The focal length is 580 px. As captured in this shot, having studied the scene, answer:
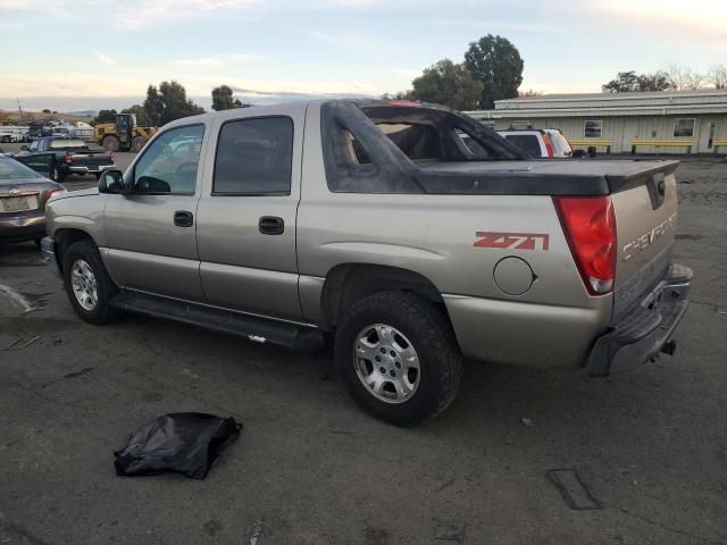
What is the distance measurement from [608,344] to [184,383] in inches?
113

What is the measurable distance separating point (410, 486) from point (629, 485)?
1093 mm

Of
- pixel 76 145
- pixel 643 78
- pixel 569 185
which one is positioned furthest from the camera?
pixel 643 78

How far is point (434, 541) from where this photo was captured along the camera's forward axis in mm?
2514

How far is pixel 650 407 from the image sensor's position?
368cm

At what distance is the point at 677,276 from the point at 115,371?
13.4ft

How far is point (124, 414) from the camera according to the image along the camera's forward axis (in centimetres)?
367

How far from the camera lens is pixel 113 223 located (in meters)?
4.84

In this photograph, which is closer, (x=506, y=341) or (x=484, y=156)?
(x=506, y=341)

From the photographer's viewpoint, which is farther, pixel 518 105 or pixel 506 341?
pixel 518 105

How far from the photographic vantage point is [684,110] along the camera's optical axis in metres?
33.7

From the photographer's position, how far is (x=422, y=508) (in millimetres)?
2732

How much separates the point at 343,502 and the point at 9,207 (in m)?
7.59

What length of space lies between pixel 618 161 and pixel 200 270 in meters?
2.95

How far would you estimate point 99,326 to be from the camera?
5441 mm

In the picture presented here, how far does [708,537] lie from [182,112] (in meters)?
72.1

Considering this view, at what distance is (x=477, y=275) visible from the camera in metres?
2.94

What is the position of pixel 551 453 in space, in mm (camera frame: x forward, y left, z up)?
(3189, -1041, -1004)

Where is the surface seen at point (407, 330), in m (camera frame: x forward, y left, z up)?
(3.23, -0.25, -0.33)

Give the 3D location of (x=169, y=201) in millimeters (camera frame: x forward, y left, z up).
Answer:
(4379, 1473, 540)

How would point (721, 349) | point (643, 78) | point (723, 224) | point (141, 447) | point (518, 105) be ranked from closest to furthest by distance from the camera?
1. point (141, 447)
2. point (721, 349)
3. point (723, 224)
4. point (518, 105)
5. point (643, 78)

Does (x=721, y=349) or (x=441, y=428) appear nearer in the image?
(x=441, y=428)

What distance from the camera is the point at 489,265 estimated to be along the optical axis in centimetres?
289
